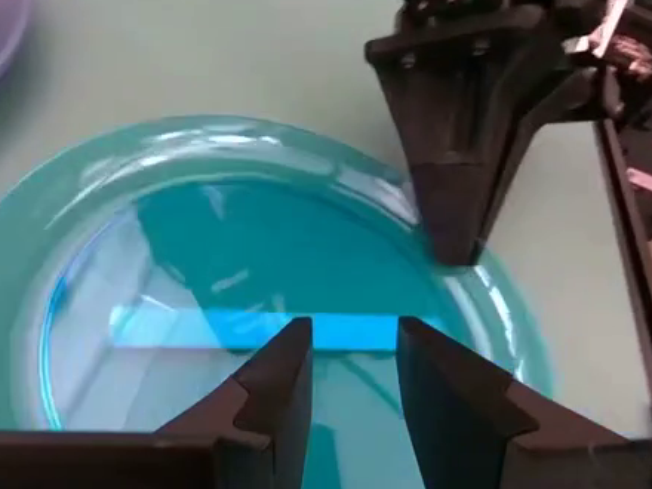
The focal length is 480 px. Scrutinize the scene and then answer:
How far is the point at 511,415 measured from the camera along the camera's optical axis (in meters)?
0.064

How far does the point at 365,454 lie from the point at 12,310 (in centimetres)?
9.8

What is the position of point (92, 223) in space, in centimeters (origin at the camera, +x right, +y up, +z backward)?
(-7.0, 0.6, -14.1)

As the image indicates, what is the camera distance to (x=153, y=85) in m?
0.191

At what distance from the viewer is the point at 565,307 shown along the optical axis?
0.177 meters

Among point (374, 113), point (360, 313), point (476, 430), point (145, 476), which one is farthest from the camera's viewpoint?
point (374, 113)

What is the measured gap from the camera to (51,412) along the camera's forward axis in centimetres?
11.0

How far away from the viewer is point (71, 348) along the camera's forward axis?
0.120 metres

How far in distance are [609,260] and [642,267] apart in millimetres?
16

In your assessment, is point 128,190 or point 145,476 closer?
point 145,476

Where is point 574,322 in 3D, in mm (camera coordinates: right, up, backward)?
(89, -28, -174)

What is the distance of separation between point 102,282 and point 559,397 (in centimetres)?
14.1

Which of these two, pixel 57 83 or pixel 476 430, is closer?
pixel 476 430

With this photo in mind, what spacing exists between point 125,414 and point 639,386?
16.2 centimetres

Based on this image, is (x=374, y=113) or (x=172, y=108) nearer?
(x=172, y=108)

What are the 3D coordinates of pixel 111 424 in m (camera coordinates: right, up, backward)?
(-0.052, -0.044, -0.113)

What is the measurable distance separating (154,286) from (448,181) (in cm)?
10.0

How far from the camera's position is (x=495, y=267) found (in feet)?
0.587

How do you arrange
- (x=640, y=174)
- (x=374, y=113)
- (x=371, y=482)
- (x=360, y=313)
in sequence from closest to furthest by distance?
1. (x=371, y=482)
2. (x=360, y=313)
3. (x=374, y=113)
4. (x=640, y=174)

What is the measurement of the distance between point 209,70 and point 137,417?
0.495 feet

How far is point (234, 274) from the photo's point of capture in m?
0.147

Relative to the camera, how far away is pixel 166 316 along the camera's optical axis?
133 mm

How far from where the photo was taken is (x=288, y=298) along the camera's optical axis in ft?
0.484
